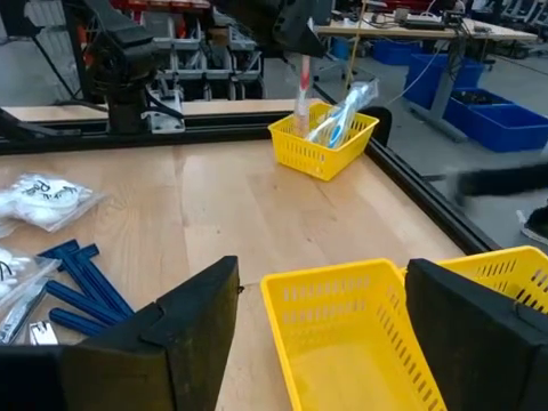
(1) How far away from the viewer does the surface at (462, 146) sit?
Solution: The depth is 2703mm.
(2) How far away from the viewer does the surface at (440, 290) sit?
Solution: The depth is 83mm.
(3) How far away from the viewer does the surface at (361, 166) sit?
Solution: The depth is 566mm.
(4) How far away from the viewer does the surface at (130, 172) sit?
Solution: The depth is 507mm.
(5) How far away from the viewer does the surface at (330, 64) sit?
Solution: The depth is 3789mm.
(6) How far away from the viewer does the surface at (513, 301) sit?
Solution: The depth is 74mm.
